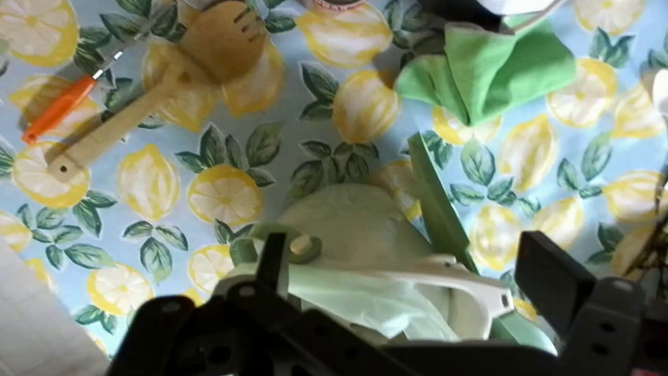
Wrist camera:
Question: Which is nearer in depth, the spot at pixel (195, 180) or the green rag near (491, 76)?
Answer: The green rag near (491, 76)

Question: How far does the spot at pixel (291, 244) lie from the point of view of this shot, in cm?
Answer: 28.9 centimetres

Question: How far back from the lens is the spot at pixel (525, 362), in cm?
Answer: 9.1 centimetres

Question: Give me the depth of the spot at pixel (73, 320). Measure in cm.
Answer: 52.6 centimetres

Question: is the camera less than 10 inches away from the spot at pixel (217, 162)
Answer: No

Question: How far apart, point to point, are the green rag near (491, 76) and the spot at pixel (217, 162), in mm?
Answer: 295 millimetres

